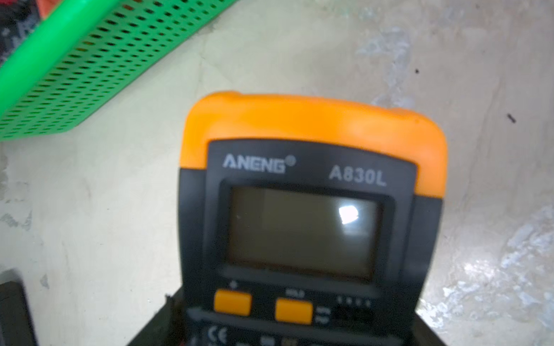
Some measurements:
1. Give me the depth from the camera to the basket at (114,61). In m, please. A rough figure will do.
About 0.18 m
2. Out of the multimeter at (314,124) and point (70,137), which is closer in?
The multimeter at (314,124)
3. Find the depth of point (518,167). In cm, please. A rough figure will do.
About 13 cm
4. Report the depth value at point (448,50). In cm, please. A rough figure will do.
About 14 cm
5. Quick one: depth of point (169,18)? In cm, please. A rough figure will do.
About 17 cm
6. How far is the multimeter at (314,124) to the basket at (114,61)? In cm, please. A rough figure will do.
About 19 cm
